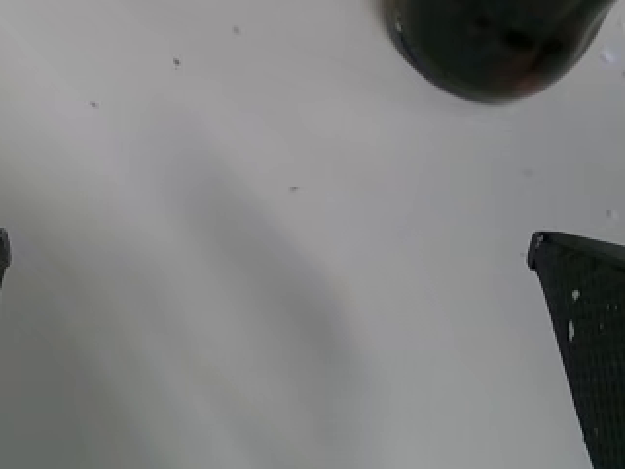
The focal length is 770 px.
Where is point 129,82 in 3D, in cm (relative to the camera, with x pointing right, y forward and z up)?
(-4.6, 19.0, 3.9)

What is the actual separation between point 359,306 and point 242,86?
0.213ft

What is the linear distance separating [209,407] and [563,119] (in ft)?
0.459

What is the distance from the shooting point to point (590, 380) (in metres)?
0.096

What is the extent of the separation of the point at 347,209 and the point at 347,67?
0.046 m

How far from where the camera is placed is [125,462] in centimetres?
15.2

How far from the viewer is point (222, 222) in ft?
0.601

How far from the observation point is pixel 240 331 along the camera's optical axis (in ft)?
0.569

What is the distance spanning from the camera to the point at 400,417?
17.8 centimetres

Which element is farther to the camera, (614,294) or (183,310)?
(183,310)

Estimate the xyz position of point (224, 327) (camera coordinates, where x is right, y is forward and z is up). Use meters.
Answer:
(-0.020, 0.173, -0.021)

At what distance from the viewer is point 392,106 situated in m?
0.218

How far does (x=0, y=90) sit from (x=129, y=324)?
6.6 cm

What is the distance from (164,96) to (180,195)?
28 millimetres

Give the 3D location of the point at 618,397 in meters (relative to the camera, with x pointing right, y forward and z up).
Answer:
(0.033, 0.090, -0.018)

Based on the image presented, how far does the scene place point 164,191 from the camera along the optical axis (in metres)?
0.181

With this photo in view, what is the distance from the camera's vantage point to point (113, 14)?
0.196m

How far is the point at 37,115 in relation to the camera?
17.7 centimetres

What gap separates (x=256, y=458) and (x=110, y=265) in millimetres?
52

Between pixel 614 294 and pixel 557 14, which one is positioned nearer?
pixel 614 294
